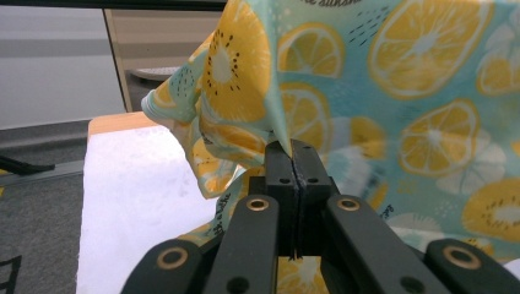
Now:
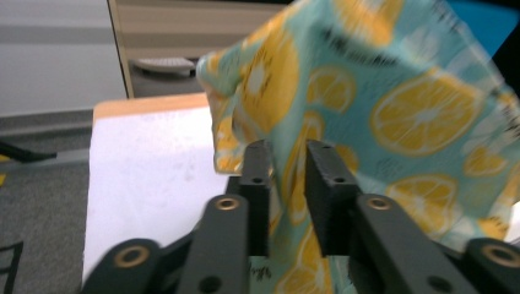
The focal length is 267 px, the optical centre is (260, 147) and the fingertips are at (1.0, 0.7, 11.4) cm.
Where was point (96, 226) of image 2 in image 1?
[89, 245]
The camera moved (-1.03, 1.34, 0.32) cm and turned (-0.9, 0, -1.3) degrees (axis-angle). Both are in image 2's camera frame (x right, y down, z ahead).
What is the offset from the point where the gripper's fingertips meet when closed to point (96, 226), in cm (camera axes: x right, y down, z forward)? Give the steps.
Same point in image 1: (89, 245)
Lens distortion: small, but the shift is too small to rely on once the turn is undone
Depth by eye ≈ 28.9 cm
Right of the camera ≈ -18.0 cm
Down from the camera ≈ 8.6 cm
From the fingertips = (right, down, depth) - fingertips = (-18.0, 8.6, 28.9) - (1.0, 0.7, 11.4) = (-19.0, 7.9, 17.5) cm
Is that point where the fingertips would close? no
